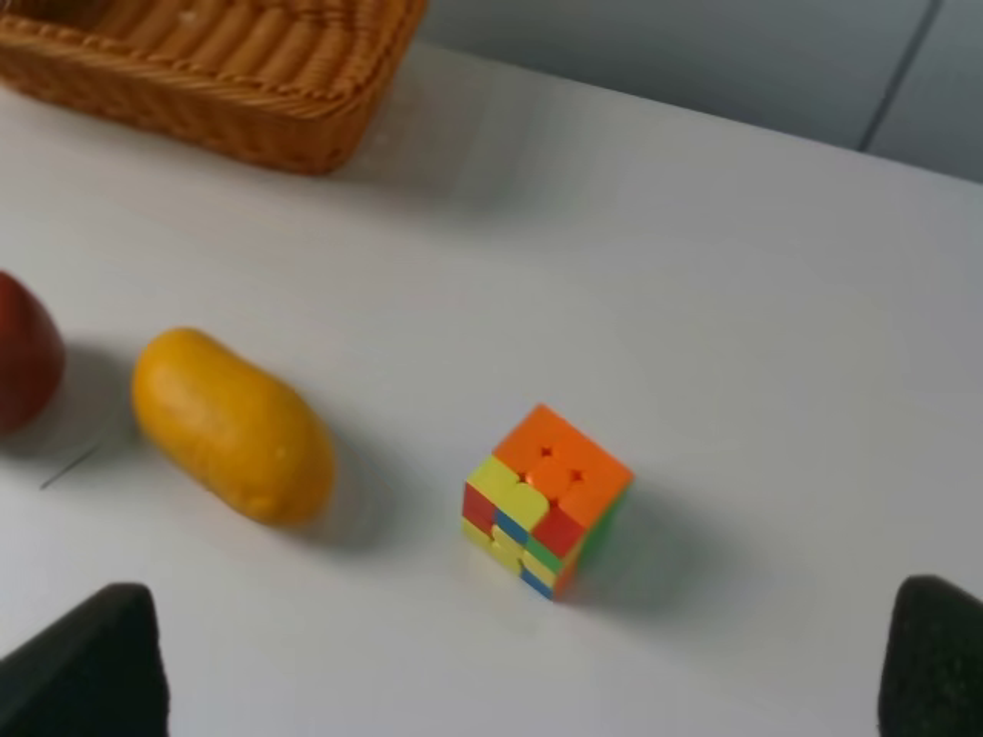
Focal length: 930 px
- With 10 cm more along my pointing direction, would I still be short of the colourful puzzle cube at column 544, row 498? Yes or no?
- yes
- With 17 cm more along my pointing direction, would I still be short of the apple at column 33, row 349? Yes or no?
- yes
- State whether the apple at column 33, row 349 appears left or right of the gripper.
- left
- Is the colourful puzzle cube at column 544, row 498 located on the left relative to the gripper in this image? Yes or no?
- no
